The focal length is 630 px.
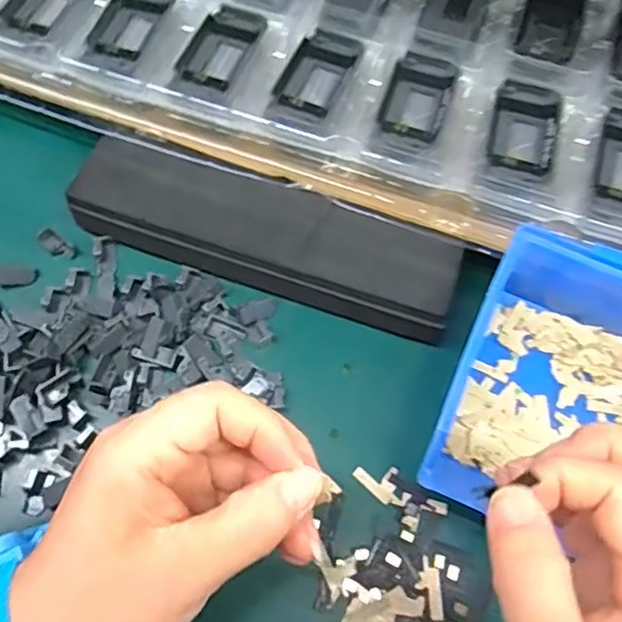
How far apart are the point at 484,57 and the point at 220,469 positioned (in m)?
0.28

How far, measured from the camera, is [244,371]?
0.34 m

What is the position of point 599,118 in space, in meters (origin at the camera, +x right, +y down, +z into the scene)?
(0.159, -0.106, 0.347)

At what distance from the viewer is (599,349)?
0.34 metres

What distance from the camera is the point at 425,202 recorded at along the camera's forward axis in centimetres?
33.7

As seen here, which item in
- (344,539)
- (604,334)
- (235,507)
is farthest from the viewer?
(604,334)

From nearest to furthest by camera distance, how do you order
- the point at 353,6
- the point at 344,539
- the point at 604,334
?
the point at 344,539 < the point at 604,334 < the point at 353,6

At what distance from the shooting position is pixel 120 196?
0.35m

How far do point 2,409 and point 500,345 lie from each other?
0.870ft

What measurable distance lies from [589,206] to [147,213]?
234mm

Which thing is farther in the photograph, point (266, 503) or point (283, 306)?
point (283, 306)

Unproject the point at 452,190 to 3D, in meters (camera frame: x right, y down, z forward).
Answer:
(0.074, -0.063, 0.329)

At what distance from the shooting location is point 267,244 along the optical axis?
0.34 meters

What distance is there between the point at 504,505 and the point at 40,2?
379mm

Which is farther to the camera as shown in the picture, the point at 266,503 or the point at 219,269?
the point at 219,269

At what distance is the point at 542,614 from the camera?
0.19 metres

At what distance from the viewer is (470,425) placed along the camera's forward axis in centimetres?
33.3

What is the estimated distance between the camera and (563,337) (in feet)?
1.15

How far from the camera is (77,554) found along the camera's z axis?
0.20m

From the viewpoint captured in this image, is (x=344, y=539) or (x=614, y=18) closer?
(x=344, y=539)

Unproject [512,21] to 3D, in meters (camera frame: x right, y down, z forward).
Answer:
(0.123, -0.178, 0.381)

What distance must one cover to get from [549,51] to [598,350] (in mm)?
180

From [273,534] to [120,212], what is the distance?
0.680 feet
